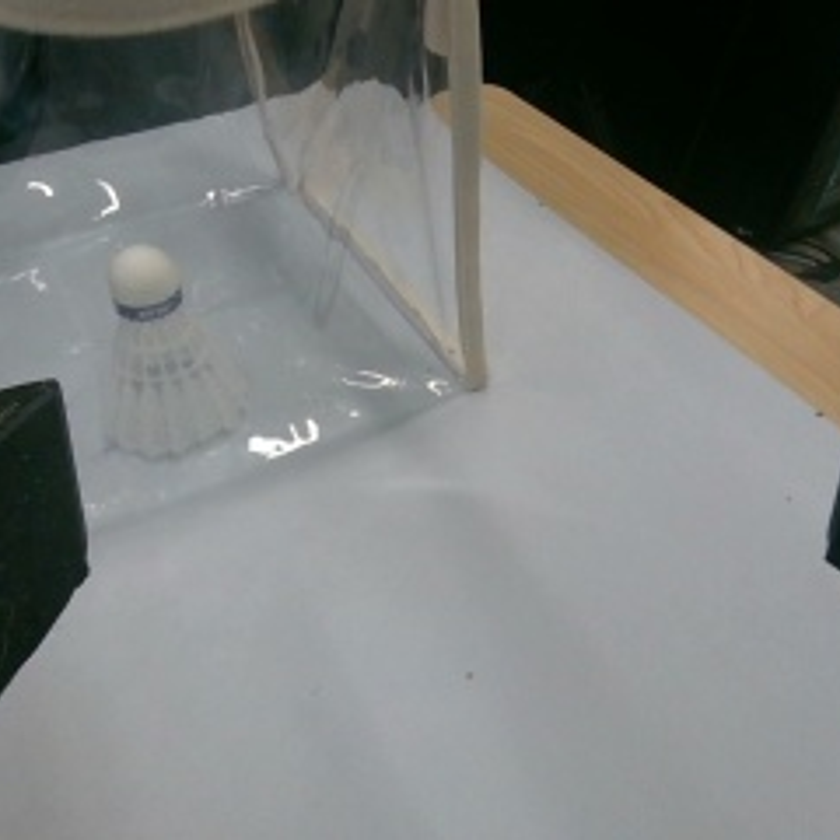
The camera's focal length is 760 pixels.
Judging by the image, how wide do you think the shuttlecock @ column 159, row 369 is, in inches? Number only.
2
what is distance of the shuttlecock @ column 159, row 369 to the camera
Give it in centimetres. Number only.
35
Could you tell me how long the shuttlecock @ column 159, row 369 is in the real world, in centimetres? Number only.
8
